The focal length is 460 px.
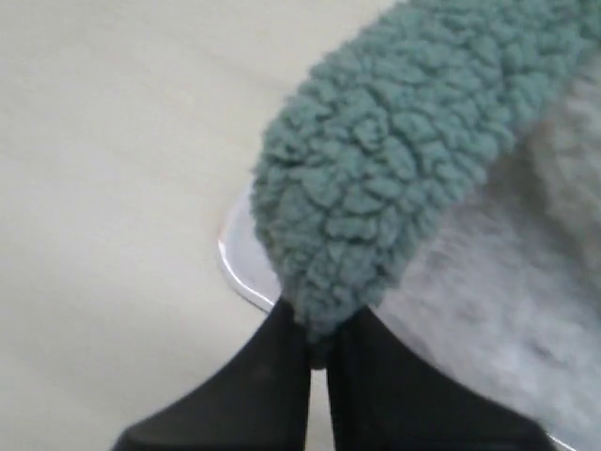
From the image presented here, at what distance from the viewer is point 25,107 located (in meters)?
0.254

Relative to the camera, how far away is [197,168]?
0.243 meters

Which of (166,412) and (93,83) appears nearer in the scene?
(166,412)

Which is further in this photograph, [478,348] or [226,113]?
[226,113]

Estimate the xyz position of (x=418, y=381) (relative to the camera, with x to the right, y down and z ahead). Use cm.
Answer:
(1.8, 2.6, 6.9)

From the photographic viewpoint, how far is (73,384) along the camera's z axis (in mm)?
208

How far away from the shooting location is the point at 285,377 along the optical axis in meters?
0.072

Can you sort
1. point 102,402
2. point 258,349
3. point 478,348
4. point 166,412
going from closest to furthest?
point 166,412, point 258,349, point 478,348, point 102,402

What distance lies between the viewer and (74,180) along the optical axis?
24.0 centimetres

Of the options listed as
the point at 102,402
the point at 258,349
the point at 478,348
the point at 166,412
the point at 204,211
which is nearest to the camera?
the point at 166,412

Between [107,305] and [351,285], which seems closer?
[351,285]

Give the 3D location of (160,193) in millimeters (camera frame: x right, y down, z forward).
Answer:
(-72, -7, 238)

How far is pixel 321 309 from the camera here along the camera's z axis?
89mm

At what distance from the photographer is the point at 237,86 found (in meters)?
0.259

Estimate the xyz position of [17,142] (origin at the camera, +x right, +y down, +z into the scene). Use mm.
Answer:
(-149, -34, 247)

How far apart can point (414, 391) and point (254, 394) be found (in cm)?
2.3

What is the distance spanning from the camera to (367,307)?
98mm

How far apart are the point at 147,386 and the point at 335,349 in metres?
0.147

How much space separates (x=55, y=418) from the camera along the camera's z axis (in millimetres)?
203

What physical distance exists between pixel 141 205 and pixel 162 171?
0.021 metres

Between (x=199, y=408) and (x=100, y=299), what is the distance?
17.8 centimetres

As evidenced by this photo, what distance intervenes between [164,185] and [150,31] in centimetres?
9.8

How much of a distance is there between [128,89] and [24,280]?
11.2cm
